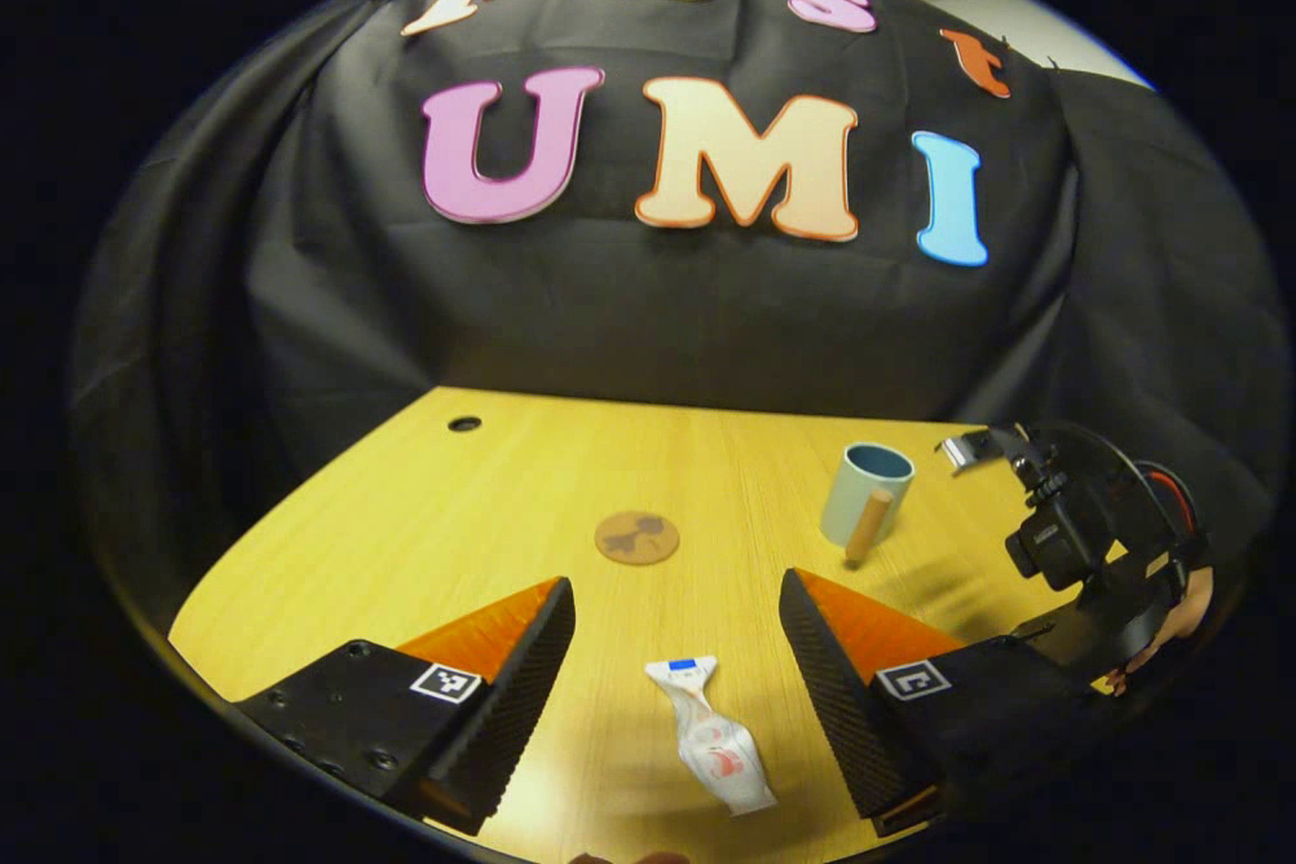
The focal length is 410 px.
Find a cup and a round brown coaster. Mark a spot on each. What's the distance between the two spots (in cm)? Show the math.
Cup: pixel (876, 461), depth: about 39.6 cm
Round brown coaster: pixel (634, 532), depth: about 38.6 cm
Difference in the image plane: about 26.1 cm
Depth difference = 39.6 - 38.6 = 1.0 cm
Straight-line distance = sqrt(difference in the image plane^2 + depth difference^2) = sqrt(26.1^2 + 1.0^2) = 26.1 cm
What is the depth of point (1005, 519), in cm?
42.2
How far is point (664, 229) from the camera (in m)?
0.555
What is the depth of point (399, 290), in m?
0.562
